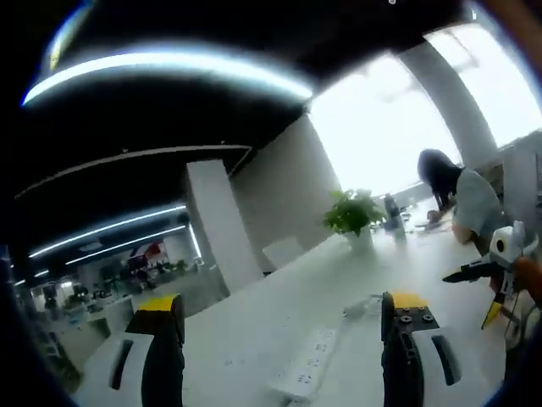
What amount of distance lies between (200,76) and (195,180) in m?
1.811

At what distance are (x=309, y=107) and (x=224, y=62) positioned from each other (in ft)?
4.704

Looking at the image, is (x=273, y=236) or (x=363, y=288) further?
(x=273, y=236)

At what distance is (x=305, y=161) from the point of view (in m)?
2.591

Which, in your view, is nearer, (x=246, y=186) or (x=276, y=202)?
(x=276, y=202)

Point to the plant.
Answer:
(351, 212)

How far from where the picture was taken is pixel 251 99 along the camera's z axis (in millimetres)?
2125

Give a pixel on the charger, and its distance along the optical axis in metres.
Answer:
(362, 306), 0.390 metres

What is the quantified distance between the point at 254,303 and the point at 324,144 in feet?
7.444

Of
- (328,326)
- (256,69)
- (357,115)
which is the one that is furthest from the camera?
(357,115)

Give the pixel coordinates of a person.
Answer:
(461, 197)

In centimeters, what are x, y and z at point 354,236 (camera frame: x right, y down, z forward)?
(41.7, 12.9, 91.4)

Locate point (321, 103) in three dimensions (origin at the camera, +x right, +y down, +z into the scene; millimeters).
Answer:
(641, -1604, 2251)

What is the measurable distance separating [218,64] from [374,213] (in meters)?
2.121

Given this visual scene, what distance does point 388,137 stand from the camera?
1.785m

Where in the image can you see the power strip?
(309, 370)

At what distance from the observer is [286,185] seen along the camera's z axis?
9.543 ft

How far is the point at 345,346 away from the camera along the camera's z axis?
0.951 ft

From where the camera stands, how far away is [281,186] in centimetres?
298.9

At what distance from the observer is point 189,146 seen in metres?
2.594

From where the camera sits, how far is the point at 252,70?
163.5 cm
